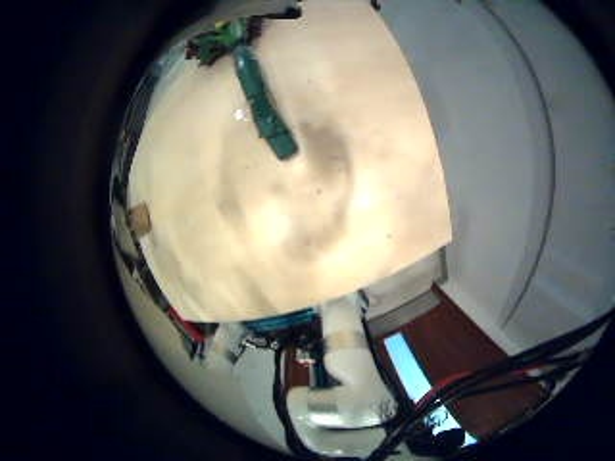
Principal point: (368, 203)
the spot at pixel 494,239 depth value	19.9 in
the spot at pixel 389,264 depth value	12.2 in
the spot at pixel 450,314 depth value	41.0 in
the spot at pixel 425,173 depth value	11.5 in
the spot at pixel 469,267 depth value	28.5 in
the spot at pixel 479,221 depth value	22.8 in
